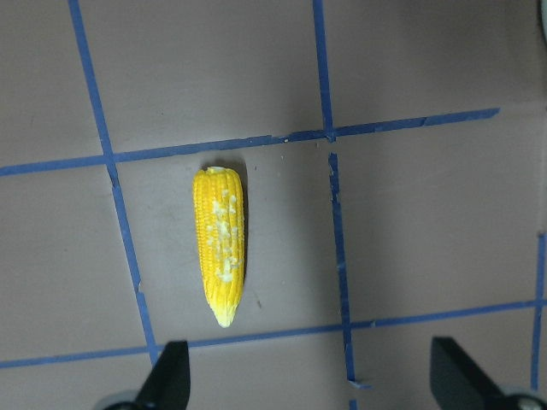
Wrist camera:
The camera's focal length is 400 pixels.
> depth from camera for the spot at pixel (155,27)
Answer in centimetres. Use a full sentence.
The z-distance from the camera to the spot at pixel (155,27) is 39.3 cm.
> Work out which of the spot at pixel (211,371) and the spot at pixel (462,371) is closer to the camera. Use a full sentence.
In the comparison between the spot at pixel (211,371) and the spot at pixel (462,371), the closer to the camera is the spot at pixel (462,371).
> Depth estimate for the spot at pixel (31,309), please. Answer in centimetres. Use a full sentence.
Looking through the camera, the spot at pixel (31,309) is about 47.1 cm away.
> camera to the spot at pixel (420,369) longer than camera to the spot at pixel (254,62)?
Yes
